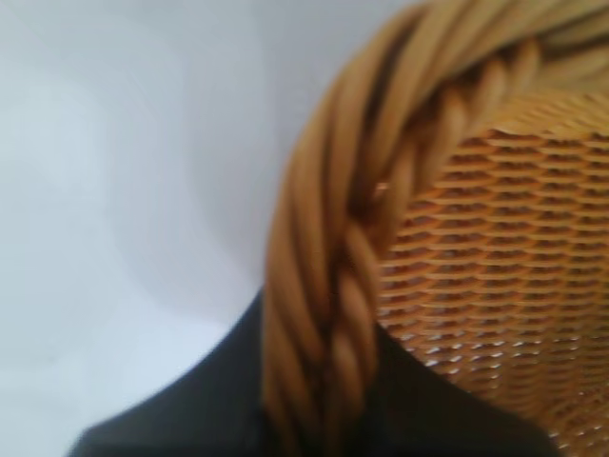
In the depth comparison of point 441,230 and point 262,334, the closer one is point 262,334.
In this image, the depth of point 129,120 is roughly 7 inches.
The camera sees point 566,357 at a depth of 7 inches.
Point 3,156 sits 6 inches from the camera.
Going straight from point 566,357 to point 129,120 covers 7 inches.
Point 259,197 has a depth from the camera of 7 inches.
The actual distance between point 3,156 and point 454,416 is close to 6 inches.
